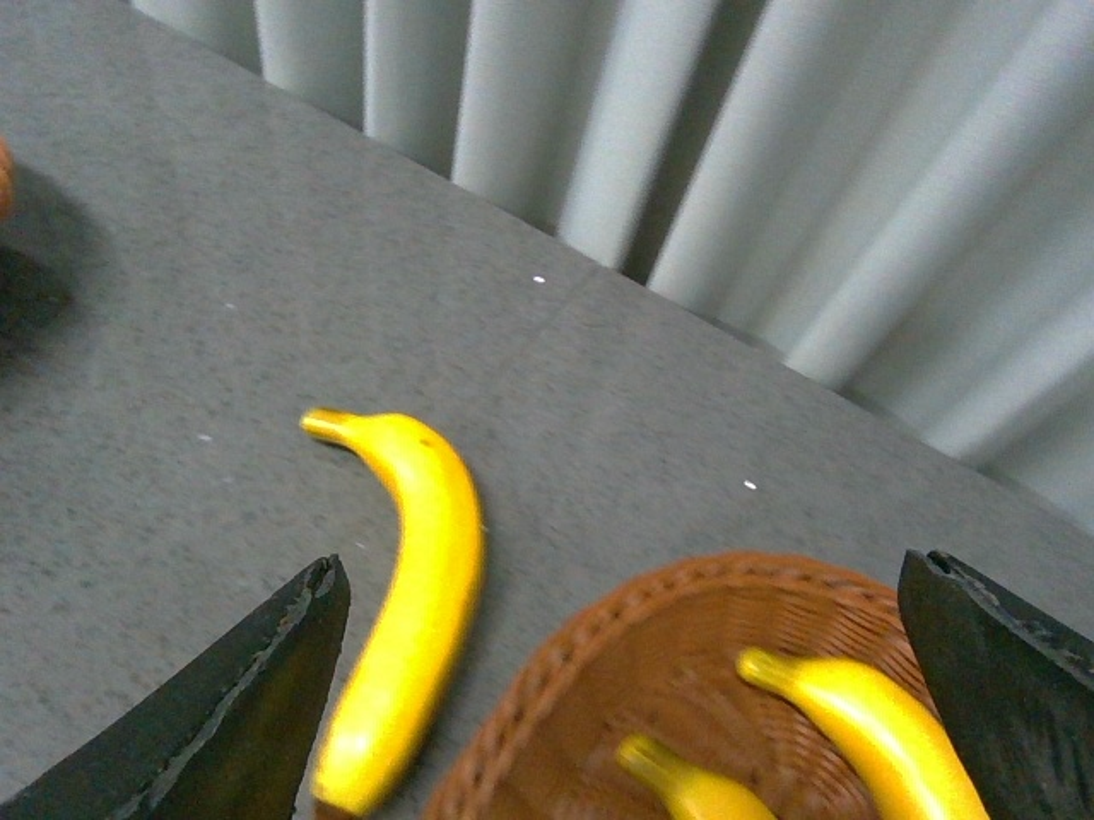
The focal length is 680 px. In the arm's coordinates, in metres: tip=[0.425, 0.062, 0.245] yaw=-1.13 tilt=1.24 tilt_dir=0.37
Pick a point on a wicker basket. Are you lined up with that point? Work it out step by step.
Wicker basket: pixel (640, 661)
Where the gripper would land if lowered straight down: (473, 802)
Error right in the picture ≈ 0.071 m
Error up in the picture ≈ 0.064 m
Picture right, in the arm's axes = (cos(yaw), sin(yaw)) = (cos(-1.13), sin(-1.13)) = (0.427, -0.904)
Picture up, in the arm's axes = (-sin(yaw), cos(yaw)) = (0.904, 0.427)
Move = error right * picture right + error up * picture up = 0.071 * (0.427, -0.904) + 0.064 * (0.904, 0.427) = (0.088, -0.037) m
Goal = tip + move = (0.425, 0.062) + (0.088, -0.037) = (0.513, 0.025) m
Distance to move = sqrt(0.088^2 + (-0.037)^2) = 0.095 m
Lined up (within 0.02 m)? 0.095 >= 0.02, so no
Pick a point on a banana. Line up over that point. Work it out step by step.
Banana: pixel (388, 699)
Where the gripper would land if lowered straight down: (473, 802)
Error right in the picture ≈ -0.033 m
Error up in the picture ≈ 0.039 m
Picture right, in the arm's axes = (cos(yaw), sin(yaw)) = (cos(-1.13), sin(-1.13)) = (0.427, -0.904)
Picture up, in the arm's axes = (-sin(yaw), cos(yaw)) = (0.904, 0.427)
Move = error right * picture right + error up * picture up = -0.033 * (0.427, -0.904) + 0.039 * (0.904, 0.427) = (0.021, 0.046) m
Goal = tip + move = (0.425, 0.062) + (0.021, 0.046) = (0.446, 0.108) m
Distance to move = sqrt(0.021^2 + 0.046^2) = 0.051 m
Lined up before the move (within 0.02 m)? 0.051 >= 0.02, so no
